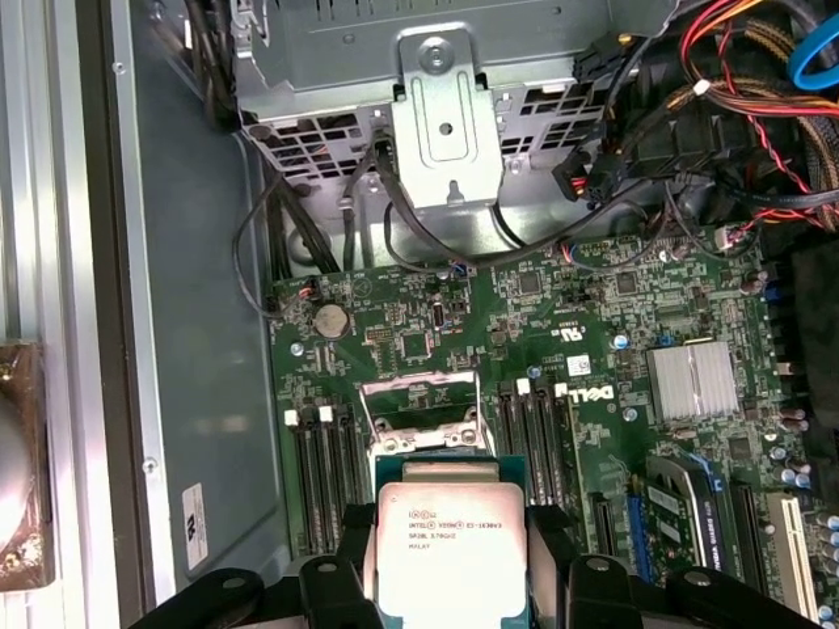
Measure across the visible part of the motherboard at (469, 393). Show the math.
True size ≈ 32.0 cm
Endpoints: (274, 369), (800, 436)
Size in the image = √((800 - 274)² + (436 - 369)²) = 530 px
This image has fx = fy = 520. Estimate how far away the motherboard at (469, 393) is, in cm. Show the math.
Depth = focal length · true size / size in the image = 520 · 32.0 / 530 = 31.4 cm
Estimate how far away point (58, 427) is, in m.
0.342
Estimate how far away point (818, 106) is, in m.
0.218
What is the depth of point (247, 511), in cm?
25.8
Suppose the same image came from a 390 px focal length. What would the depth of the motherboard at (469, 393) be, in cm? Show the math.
Depth = focal length · true size / size in the image = 390 · 32.0 / 530 = 23.5 cm
